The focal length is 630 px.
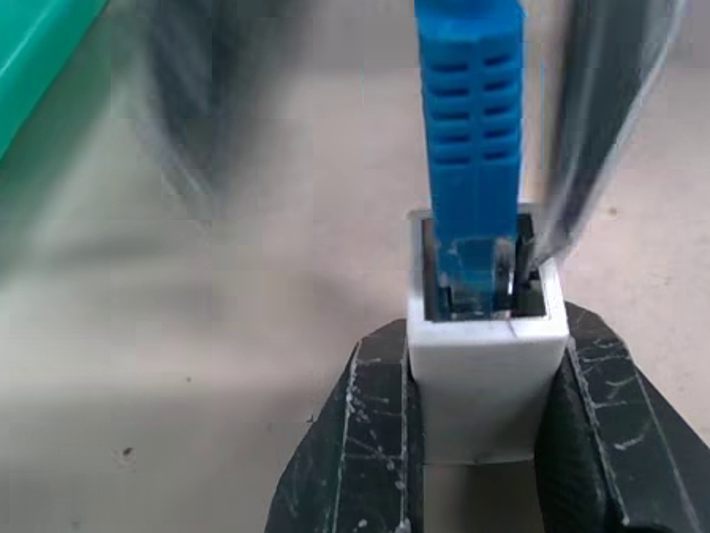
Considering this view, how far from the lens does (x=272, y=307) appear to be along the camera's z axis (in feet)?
0.353

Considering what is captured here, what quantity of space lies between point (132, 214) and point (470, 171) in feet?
0.269

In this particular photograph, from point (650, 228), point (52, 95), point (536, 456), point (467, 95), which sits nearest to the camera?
point (467, 95)

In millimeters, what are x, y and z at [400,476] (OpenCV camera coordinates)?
(5, 21, 62)

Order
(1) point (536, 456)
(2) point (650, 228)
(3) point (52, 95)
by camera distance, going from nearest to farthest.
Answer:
(1) point (536, 456), (2) point (650, 228), (3) point (52, 95)

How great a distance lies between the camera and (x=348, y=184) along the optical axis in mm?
122

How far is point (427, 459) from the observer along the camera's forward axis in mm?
88

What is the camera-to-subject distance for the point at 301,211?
0.119 meters

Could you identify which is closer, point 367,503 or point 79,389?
point 367,503

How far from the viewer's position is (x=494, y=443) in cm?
8.4

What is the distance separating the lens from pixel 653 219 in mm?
110

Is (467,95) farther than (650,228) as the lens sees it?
No

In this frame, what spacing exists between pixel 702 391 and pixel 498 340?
0.135 ft

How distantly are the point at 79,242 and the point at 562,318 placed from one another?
0.298 feet

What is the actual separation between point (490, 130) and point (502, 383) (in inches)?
1.24

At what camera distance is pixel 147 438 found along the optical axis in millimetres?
97

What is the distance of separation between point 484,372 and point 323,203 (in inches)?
2.21

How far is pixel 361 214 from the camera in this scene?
4.60 inches

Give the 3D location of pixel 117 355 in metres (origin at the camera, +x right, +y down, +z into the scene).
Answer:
(-0.039, 0.015, 0.106)

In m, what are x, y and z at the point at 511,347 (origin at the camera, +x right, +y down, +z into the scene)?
(0.018, 0.009, 0.071)

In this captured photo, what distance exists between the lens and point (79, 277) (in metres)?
0.117
